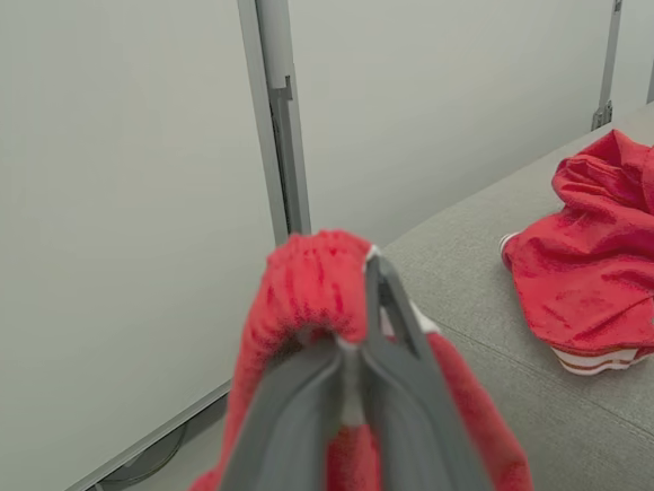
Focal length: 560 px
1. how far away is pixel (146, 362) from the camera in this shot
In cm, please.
Around 74.6 centimeters.
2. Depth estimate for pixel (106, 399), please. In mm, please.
Around 721 millimeters.
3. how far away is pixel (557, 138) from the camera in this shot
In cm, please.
Around 138.4 centimeters.
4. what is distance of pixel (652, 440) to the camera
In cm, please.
Around 37.7 centimeters.
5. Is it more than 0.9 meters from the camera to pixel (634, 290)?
No.
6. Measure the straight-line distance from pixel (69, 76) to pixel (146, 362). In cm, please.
Around 37.0 centimeters.
